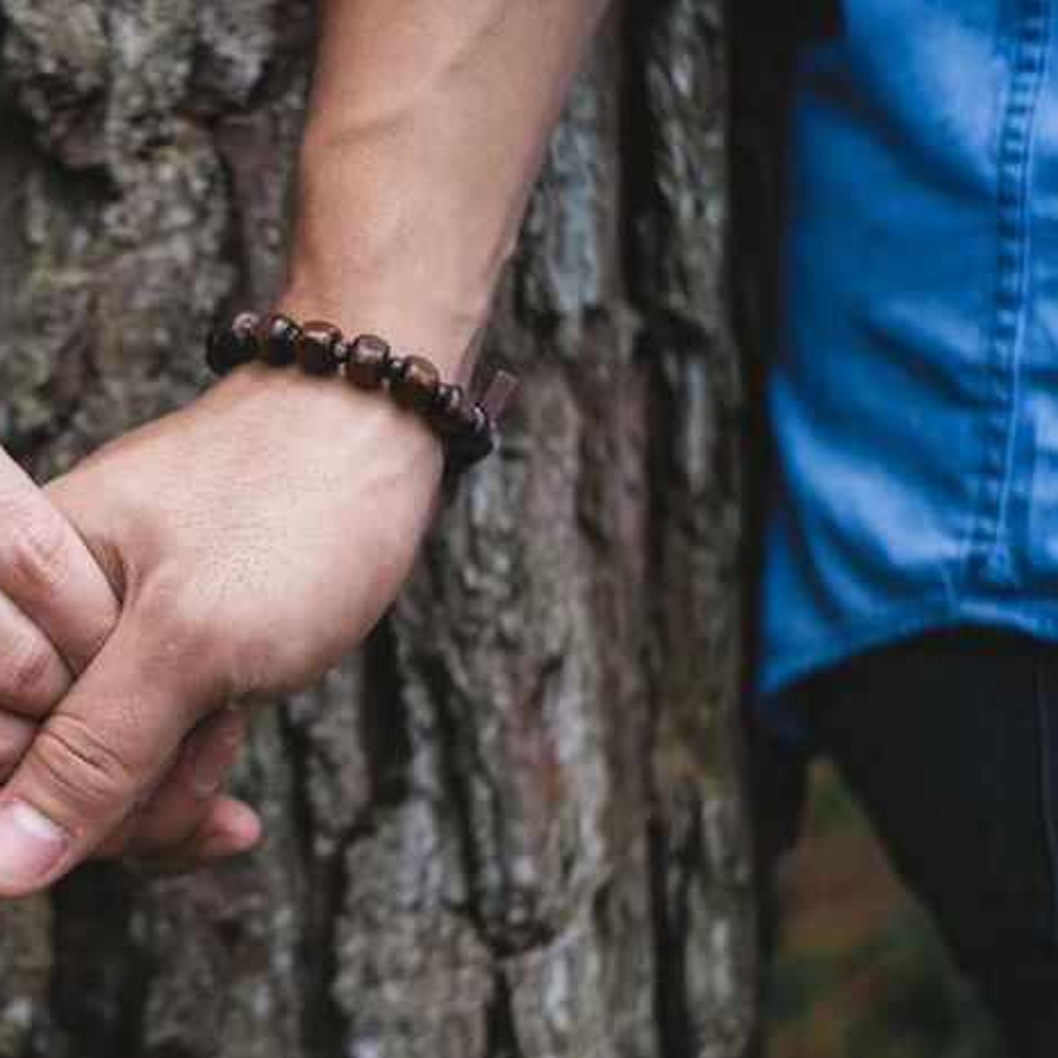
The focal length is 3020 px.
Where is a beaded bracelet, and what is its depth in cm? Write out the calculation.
Pixel: (369, 374)
Opposite edges: (221, 321), (497, 424)
Apparent span = √((497 − 221)² + (424 − 321)²) = 295 px
Actual span ≈ 7.0 cm
Depth = focal length × actual span ÷ apparent span = 3020 × 7.0 ÷ 295 = 71.7 cm
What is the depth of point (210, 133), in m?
0.817
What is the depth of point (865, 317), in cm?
78.7
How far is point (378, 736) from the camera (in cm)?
84.3
